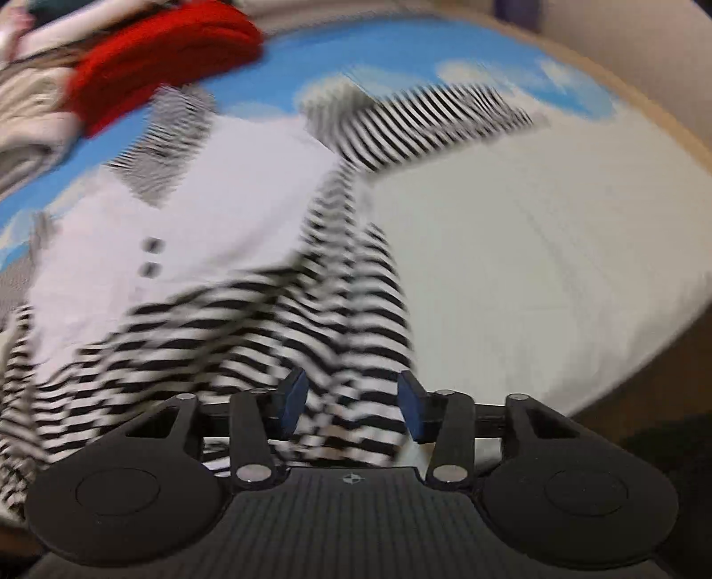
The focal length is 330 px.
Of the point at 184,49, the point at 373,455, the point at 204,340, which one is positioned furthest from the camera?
the point at 184,49

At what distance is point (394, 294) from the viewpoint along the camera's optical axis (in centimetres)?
25.9

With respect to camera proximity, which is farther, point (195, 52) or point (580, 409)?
point (195, 52)

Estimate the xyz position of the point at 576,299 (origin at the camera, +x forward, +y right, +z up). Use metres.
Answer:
(0.260, 0.206, 0.002)

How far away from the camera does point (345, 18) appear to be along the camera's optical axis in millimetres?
966

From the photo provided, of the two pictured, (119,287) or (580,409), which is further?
(119,287)

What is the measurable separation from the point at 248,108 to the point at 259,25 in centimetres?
86.3

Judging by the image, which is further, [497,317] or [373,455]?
[497,317]

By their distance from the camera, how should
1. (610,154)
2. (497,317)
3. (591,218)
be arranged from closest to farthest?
1. (497,317)
2. (591,218)
3. (610,154)

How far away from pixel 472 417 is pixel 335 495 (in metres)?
0.05

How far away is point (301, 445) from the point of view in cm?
20.2

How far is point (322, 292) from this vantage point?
271 mm

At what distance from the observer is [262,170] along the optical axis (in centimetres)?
39.5

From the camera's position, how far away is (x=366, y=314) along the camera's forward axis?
0.819ft

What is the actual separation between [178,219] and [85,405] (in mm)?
245

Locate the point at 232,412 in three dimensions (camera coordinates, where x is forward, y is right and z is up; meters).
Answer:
(0.082, -0.033, -0.030)

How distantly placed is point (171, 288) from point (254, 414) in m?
0.26

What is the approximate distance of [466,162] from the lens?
1.241ft

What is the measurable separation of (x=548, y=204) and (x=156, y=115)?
72.4 cm

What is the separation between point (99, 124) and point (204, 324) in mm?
944

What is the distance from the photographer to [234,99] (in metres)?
0.59

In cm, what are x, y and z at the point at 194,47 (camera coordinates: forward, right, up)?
(61.2, -41.9, 66.9)

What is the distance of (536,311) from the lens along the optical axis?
260 millimetres
